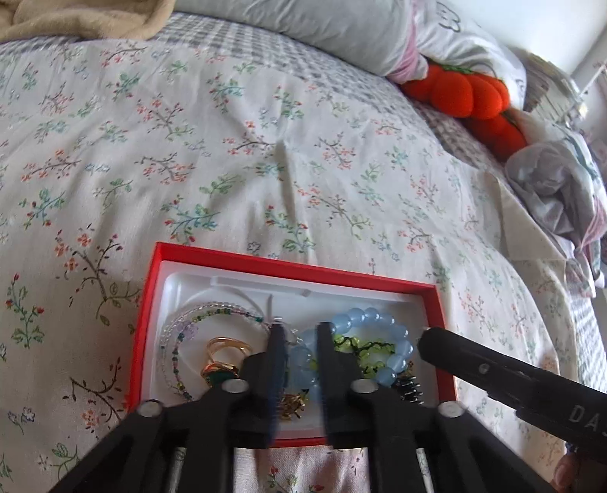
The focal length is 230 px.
Tell me how far into the scene the point at x=391, y=35 sits, measured from the camera.
A) 452 mm B) 105 mm C) 218 mm
Answer: A
What's the distance from my viewpoint to the point at x=100, y=432?
A) 34 mm B) 177 mm C) 102 mm D) 59 mm
Answer: C
ok so the point at x=176, y=252 and the point at x=222, y=177, which one is further away from the camera in this shot
A) the point at x=176, y=252 B) the point at x=222, y=177
Answer: B
which of the point at x=182, y=368 and the point at x=291, y=352 does the camera see from farther away
A) the point at x=291, y=352 B) the point at x=182, y=368
Answer: A
